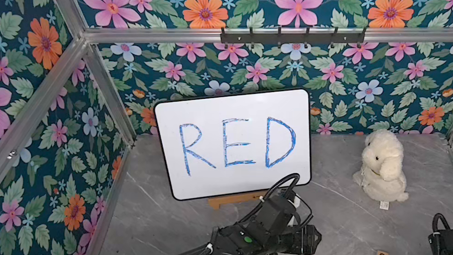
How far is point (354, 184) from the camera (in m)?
1.088
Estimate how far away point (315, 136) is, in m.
1.249
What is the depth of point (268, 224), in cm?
65.0
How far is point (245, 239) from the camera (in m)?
0.627
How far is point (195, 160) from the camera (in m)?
0.947
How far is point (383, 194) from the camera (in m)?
1.013
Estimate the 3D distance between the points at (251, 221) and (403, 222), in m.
0.547
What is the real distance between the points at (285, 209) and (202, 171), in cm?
38.7
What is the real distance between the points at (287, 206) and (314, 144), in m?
0.588
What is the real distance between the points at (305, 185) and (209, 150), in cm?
30.7
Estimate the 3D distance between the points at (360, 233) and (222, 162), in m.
0.449
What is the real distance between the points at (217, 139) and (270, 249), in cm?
37.6
